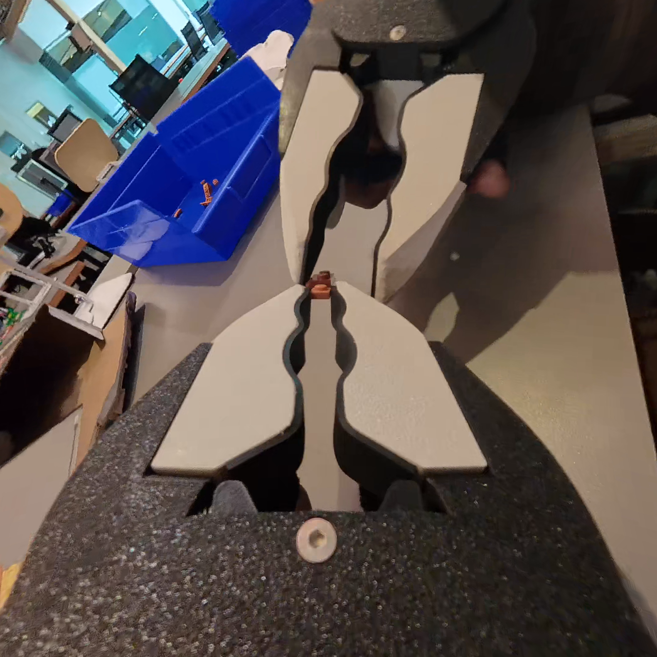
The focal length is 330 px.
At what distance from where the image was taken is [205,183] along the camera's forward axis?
0.495m

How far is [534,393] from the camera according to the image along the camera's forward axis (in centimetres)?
14.0

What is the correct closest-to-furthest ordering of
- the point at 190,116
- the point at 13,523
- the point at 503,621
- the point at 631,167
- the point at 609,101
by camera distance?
the point at 503,621 < the point at 13,523 < the point at 609,101 < the point at 631,167 < the point at 190,116

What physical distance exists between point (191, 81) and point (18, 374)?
2715mm

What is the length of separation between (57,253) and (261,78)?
188.7 cm

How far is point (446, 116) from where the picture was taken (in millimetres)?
123

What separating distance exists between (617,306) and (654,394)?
42mm

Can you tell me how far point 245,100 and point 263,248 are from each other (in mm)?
211

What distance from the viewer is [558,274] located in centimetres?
15.7

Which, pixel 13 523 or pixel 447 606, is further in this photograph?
pixel 13 523

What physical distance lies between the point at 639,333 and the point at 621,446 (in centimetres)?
6.8

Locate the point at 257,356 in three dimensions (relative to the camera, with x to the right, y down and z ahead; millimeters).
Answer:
(-20, 7, 90)

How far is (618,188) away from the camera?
0.302 m

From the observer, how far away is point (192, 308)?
13.77 inches

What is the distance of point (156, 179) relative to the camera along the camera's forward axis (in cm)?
53.1

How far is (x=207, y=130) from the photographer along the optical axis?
457 mm

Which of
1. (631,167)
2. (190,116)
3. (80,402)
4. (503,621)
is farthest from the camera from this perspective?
(190,116)

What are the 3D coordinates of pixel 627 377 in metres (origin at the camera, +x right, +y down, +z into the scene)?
(0.108, 0.017, 0.126)

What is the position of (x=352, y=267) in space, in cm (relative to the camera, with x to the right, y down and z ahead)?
(1.6, -4.5, 24.0)

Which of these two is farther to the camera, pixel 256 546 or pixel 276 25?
pixel 276 25

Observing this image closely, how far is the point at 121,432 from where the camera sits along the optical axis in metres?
0.070

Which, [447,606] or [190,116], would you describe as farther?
[190,116]

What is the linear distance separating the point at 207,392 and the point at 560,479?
0.242ft
